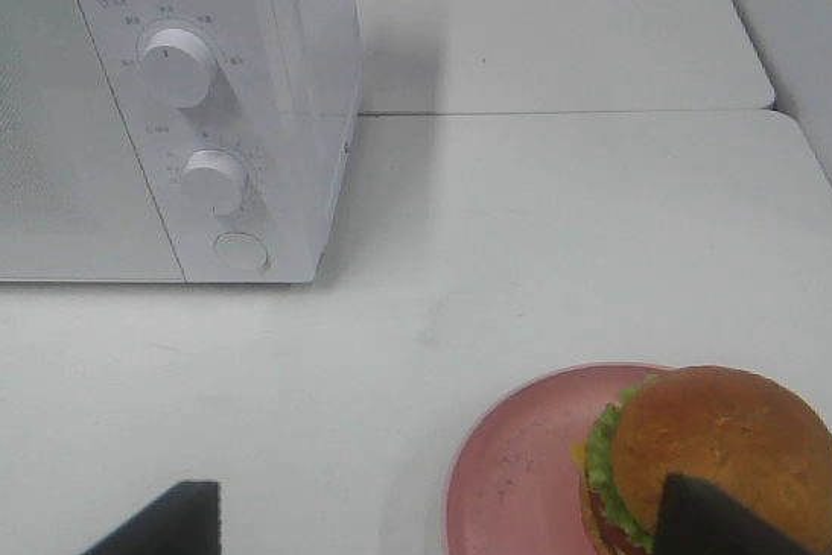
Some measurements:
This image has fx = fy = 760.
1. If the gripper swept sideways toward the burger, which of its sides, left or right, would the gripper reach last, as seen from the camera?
right
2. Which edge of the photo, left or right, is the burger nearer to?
right
